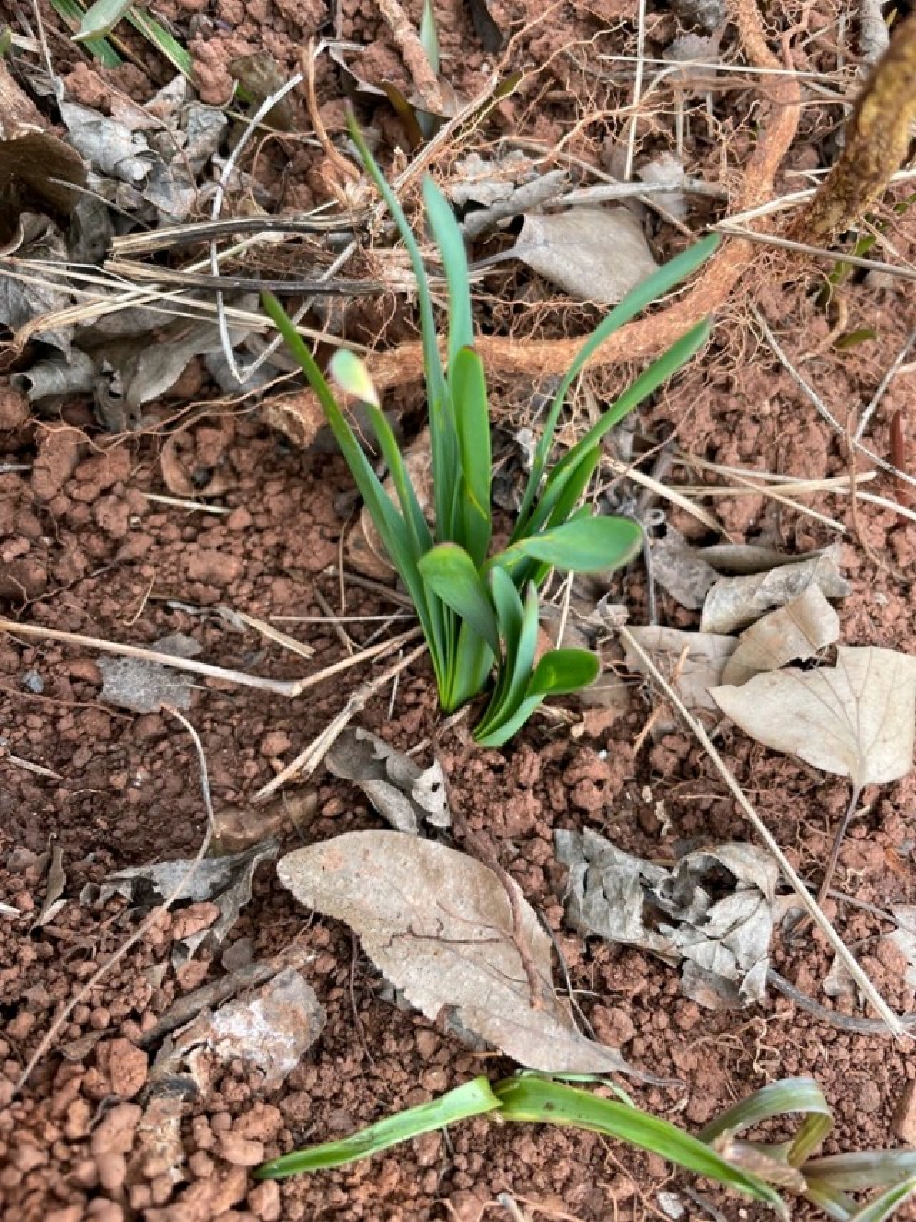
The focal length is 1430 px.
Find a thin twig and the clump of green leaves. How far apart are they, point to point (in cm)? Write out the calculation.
Thin twig: at (769, 842), depth ≈ 38.5 cm
Clump of green leaves: at (462, 528), depth ≈ 36.6 cm
Gap across the image ≈ 11.8 cm
Depth gap = 38.5 - 36.6 = 1.9 cm
Total distance = √(gap across the image² + depth gap²) = √(11.8² + 1.9²) = 12.0 cm
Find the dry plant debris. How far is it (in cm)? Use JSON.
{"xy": [449, 944], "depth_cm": 36.3}
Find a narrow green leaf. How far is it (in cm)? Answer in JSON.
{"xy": [430, 353], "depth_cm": 34.2}
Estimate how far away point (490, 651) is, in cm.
38.1
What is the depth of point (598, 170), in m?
0.436
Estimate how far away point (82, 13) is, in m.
0.429
